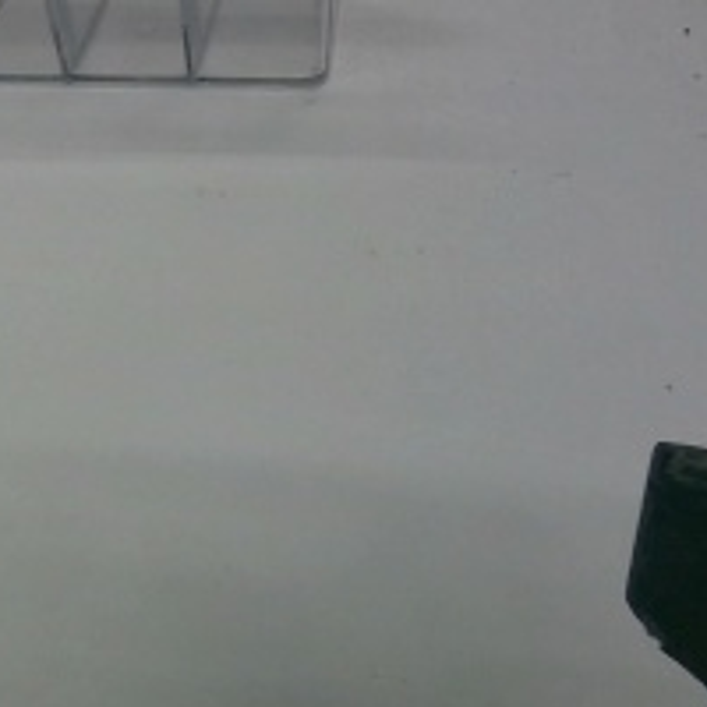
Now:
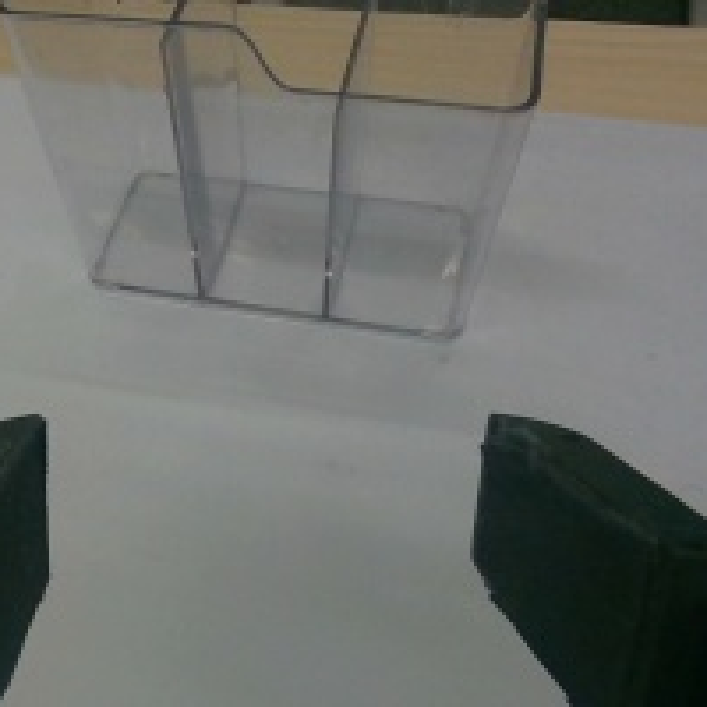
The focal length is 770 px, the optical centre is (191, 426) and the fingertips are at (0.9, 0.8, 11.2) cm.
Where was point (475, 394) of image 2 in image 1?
[344, 126]
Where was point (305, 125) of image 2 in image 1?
out of view
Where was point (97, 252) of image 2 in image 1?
out of view
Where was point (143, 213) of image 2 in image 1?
out of view
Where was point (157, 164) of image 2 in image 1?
out of view
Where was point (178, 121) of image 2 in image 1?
out of view
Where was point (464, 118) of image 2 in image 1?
out of view
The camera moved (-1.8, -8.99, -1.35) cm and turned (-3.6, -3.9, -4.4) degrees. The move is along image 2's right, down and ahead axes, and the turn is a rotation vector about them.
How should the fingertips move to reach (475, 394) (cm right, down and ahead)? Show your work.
In image 1: (344, 126)
Lens distortion: small
Without the rotation = (344, 126) rotated by (3.6, 3.9, 4.4) degrees = (430, 78)
Disparity in y = 78 - 394 = -316 px
Pixels from centre = 78 - 426 = -348 px
Depth = (focal length * move down - pixels from centre * move ahead) / disparity = (770 * (-8.99) - (-348) * (-1.35)) / (-316) = (-6922.3 - 469.8) / (-316) = -7392.1 / (-316) = 23.4 cm
Right of the camera = (x - centre x) * depth / focal length = (475 - 191) * 23.4 / 770 = 8.6 cm
Down from the camera = (y - centre y) * depth / focal length = (394 - 426) * 23.4 / 770 = -1.0 cm
From the fingertips = (right, down, depth) - fingertips = (8.6, -1.0, 23.4) - (0.9, 0.8, 11.2) = (7.7, -1.8, 12.2) cm
Between the fingers? no
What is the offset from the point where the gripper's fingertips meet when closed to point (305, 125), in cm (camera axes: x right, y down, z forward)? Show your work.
In image 1: out of view, so can't triangulate
Estimated depth: about 18.3 cm
Right of the camera = (x - centre x) * depth / focal length = (305 - 191) * 18.3 / 770 = 2.7 cm
Down from the camera = (y - centre y) * depth / focal length = (125 - 426) * 18.3 / 770 = -7.2 cm
From the fingertips = (right, down, depth) - fingertips = (2.7, -7.2, 18.3) - (0.9, 0.8, 11.2) = (1.8, -8.0, 7.1) cm
Between the fingers? no
